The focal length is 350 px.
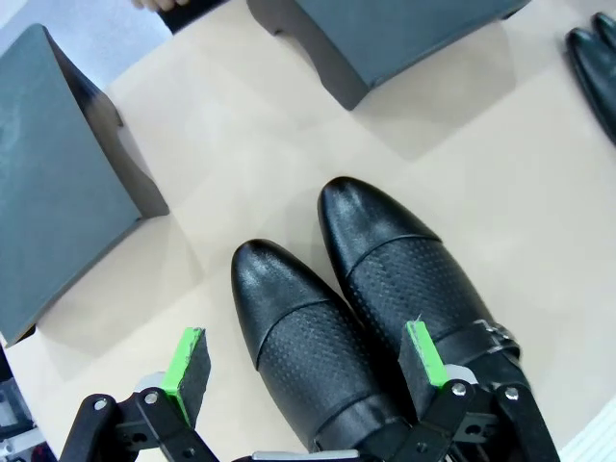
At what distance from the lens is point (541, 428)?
73mm

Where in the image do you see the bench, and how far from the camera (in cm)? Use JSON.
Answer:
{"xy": [72, 183], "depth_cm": 22.9}

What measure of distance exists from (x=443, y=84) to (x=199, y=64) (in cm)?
24.3

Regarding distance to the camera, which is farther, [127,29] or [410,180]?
[127,29]

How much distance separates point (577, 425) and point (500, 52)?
0.39m

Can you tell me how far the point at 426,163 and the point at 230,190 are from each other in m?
0.17

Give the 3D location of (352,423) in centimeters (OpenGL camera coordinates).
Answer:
(2.6, -11.0, -18.3)

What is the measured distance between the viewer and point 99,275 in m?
0.30

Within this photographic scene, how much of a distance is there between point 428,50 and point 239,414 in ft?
1.10

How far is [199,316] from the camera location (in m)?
0.29

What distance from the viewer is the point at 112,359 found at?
28.9 centimetres

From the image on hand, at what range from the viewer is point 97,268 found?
30.2 cm

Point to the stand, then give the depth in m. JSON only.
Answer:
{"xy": [414, 33], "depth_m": 0.229}

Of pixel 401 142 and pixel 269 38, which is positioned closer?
pixel 401 142

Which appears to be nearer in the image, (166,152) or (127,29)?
(166,152)

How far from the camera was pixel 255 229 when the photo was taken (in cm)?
29.0

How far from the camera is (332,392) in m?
0.20

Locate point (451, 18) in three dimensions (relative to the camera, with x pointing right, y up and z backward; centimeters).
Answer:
(11.8, 17.7, -22.9)

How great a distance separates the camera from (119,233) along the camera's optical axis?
0.23 metres
